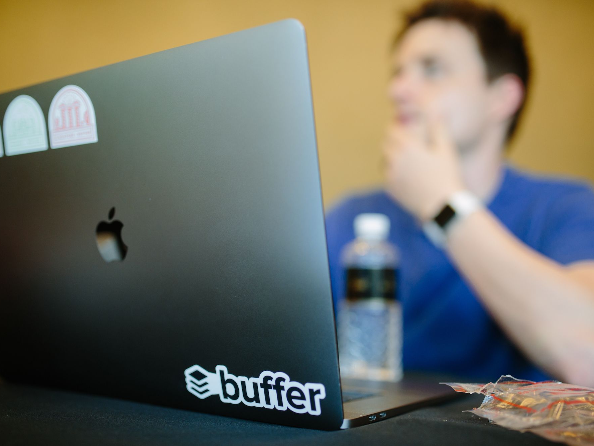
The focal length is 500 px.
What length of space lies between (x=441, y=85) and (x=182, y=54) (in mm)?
1022

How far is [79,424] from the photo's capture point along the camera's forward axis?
44cm

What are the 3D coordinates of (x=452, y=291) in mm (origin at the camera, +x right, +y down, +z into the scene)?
(385, 170, 1226)

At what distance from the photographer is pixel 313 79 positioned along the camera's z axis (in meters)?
2.19

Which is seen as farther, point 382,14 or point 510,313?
point 382,14

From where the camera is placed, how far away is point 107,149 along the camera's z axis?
19.4 inches

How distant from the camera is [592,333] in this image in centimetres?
80

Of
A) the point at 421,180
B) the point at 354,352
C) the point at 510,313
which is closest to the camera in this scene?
the point at 510,313

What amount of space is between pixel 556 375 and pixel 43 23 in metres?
2.20

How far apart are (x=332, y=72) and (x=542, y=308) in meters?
1.61

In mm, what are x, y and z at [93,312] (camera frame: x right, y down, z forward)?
(-215, 94, 526)

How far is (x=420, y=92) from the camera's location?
1321mm

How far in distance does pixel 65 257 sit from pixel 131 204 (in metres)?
0.12

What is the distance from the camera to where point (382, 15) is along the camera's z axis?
2177 mm

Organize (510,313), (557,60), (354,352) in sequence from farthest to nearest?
1. (557,60)
2. (354,352)
3. (510,313)

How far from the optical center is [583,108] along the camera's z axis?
2.07 m

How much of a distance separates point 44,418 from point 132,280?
0.48ft

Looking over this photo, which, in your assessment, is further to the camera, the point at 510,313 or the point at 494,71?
the point at 494,71

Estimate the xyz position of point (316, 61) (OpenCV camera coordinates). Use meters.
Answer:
(0.09, -0.71, 2.19)

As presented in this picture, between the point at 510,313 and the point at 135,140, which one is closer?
the point at 135,140

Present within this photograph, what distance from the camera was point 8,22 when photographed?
2041 mm

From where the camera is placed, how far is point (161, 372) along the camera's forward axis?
482mm

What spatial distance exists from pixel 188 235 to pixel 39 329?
0.87ft
